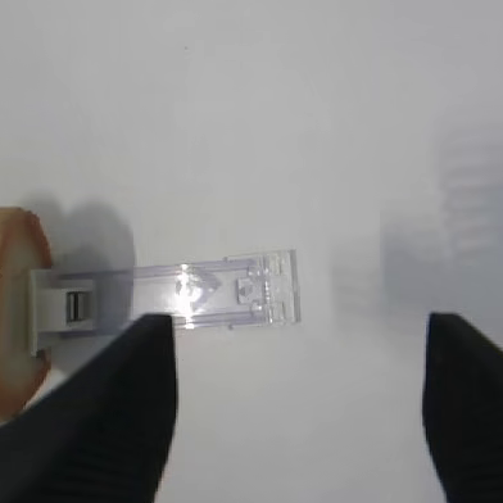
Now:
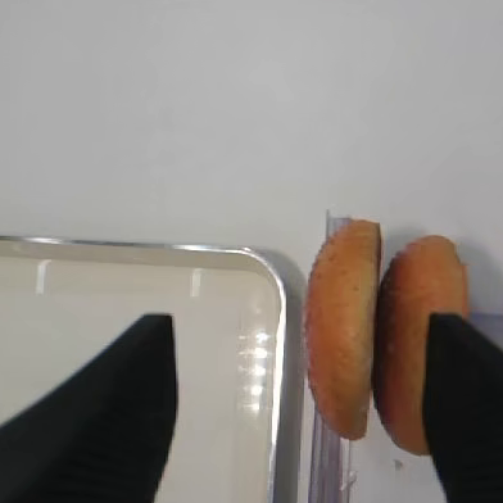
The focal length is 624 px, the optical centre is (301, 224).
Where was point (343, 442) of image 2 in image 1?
out of view
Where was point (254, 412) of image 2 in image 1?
out of view
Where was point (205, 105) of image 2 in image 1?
out of view
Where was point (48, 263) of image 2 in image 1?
out of view
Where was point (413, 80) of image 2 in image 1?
[27, 43]
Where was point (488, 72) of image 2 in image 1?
[96, 30]
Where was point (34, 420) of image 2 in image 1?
on the gripper
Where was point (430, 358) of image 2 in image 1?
on the gripper
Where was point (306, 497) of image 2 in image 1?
out of view
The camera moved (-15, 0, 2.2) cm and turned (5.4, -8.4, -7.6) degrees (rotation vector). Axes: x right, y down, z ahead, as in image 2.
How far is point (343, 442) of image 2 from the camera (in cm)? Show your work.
In image 1: out of view, so can't triangulate
Estimated depth ≈ 33.1 cm
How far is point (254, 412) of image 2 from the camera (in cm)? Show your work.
In image 1: out of view, so can't triangulate
Estimated depth ≈ 34.2 cm
